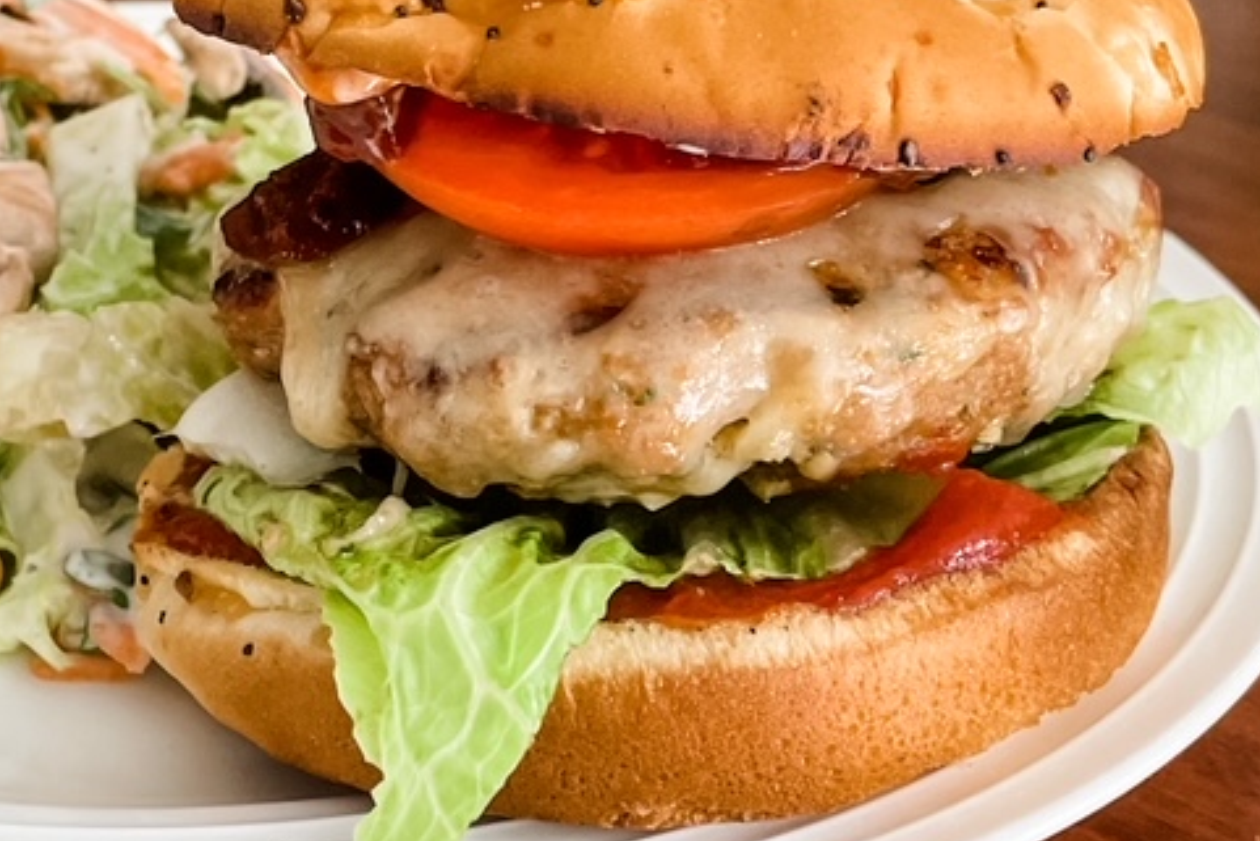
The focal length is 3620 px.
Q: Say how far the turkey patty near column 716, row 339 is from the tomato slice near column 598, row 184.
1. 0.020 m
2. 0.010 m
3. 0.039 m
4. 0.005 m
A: 1. 0.020 m
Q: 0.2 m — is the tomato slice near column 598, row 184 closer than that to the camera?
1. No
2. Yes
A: 1. No
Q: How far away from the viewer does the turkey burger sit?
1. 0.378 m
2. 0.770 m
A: 1. 0.378 m
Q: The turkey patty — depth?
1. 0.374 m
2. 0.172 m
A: 1. 0.374 m
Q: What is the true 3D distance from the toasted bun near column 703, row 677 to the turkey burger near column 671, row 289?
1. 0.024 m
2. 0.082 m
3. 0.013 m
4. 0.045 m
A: 4. 0.045 m
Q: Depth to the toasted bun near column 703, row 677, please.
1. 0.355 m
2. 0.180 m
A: 1. 0.355 m
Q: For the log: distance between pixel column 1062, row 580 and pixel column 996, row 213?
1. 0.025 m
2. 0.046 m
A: 2. 0.046 m
